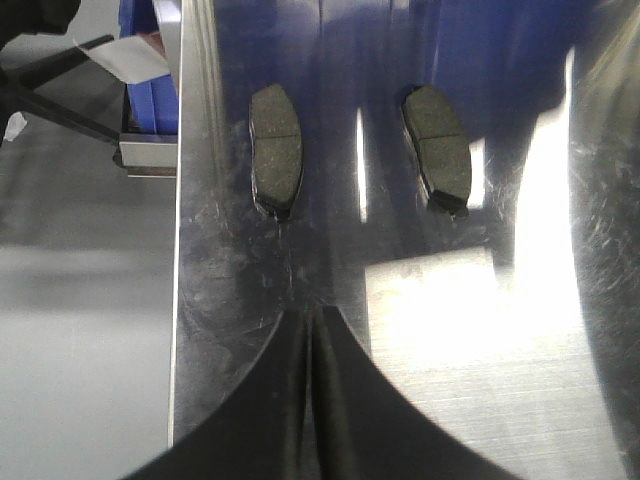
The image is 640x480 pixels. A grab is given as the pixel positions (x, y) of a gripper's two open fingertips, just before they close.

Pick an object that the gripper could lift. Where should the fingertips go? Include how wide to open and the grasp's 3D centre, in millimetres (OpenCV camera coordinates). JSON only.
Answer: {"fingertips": [[237, 147], [316, 145]], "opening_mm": 55, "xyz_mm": [-21, -49, 344]}

